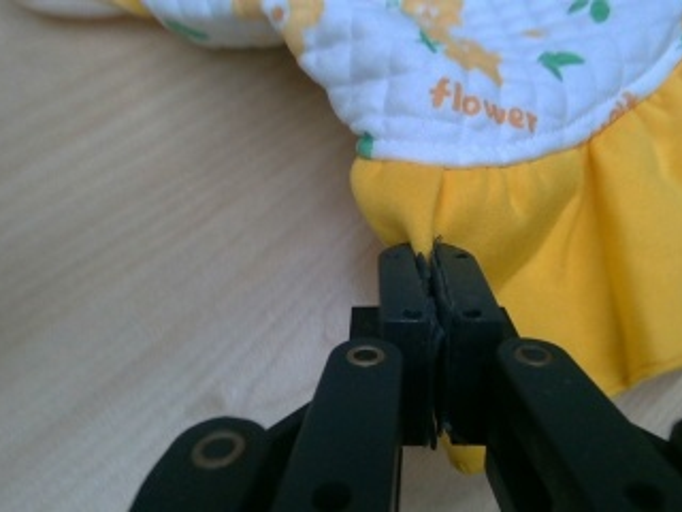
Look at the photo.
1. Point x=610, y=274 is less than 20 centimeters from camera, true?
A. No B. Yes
B.
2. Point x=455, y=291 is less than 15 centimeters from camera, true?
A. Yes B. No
A.
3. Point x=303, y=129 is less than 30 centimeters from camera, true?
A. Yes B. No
A.
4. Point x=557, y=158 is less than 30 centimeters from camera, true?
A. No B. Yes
B.
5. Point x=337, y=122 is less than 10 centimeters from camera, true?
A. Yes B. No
B.
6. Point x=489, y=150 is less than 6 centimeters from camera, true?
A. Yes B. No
B.
